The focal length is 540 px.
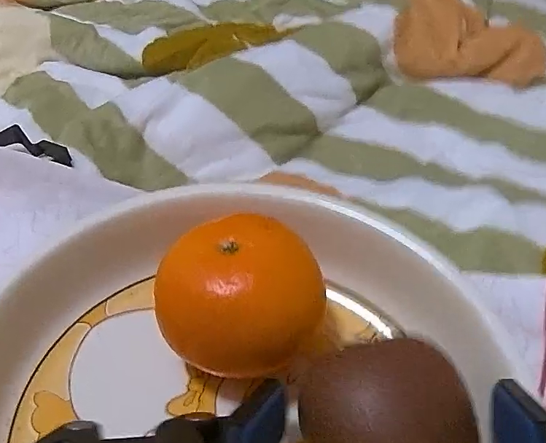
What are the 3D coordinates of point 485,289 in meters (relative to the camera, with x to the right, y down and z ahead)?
(0.099, 0.032, 0.241)

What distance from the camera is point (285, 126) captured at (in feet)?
1.876

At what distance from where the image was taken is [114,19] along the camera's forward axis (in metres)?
0.753

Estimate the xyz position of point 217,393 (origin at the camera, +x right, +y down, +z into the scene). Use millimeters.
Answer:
(-21, 61, 188)

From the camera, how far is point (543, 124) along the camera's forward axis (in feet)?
1.953

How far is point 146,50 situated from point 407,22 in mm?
344

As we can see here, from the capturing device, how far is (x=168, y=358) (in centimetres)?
19.8

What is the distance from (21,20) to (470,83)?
2.168ft

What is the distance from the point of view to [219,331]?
0.551 ft

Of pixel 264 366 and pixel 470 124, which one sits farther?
pixel 470 124

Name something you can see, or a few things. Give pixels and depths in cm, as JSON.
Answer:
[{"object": "kiwi", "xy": [388, 433], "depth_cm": 11.7}, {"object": "mandarin", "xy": [240, 298], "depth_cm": 16.8}]

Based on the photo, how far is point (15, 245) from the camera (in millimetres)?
245

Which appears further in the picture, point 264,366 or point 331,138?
point 331,138

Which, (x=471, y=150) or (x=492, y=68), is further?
(x=492, y=68)

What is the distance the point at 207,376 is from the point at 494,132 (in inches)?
20.37

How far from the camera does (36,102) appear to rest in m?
0.639

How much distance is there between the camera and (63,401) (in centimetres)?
18.6

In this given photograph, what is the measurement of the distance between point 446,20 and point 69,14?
565 millimetres
